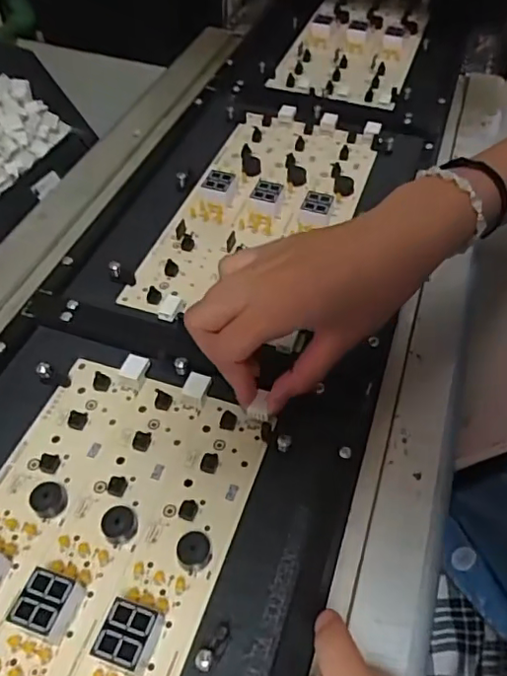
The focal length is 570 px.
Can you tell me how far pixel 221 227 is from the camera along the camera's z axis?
0.443 metres

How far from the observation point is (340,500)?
299 millimetres

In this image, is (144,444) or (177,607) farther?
(144,444)

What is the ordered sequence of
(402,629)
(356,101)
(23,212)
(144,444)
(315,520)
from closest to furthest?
(402,629)
(315,520)
(144,444)
(23,212)
(356,101)

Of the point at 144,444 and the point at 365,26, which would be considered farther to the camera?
the point at 365,26

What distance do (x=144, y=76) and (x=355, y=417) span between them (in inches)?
25.32

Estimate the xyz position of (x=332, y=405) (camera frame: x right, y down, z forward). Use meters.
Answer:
(0.046, 0.039, 0.329)

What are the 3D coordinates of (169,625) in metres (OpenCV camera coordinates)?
(-0.039, 0.133, 0.271)

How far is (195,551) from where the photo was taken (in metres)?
0.283

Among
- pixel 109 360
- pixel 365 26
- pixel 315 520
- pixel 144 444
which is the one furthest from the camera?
pixel 365 26

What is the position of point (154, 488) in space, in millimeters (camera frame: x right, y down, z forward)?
(-53, 81, 312)

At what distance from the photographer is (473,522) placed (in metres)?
0.483

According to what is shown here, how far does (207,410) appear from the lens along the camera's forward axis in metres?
0.341

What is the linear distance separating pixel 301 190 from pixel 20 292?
0.762 ft

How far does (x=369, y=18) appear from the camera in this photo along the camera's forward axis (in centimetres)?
66.1

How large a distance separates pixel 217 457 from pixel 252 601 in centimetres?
7.7

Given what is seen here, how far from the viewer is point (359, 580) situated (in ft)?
0.886

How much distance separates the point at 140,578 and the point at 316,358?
139 millimetres

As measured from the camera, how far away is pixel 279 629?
0.268 meters

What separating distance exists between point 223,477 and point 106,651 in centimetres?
9.8

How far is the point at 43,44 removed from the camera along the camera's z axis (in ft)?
2.570

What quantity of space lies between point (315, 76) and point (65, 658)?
0.539 meters

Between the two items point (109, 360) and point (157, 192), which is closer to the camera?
point (109, 360)
